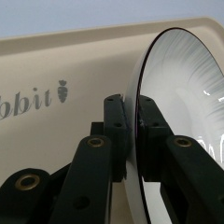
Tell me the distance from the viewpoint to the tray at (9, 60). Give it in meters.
~0.158 m
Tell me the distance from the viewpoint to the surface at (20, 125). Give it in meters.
~0.146 m
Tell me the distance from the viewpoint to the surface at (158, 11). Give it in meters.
~0.258 m
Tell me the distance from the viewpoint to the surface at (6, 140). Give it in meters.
~0.139 m
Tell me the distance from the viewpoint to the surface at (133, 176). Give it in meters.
~0.083 m
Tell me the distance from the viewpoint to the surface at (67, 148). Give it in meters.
~0.153 m
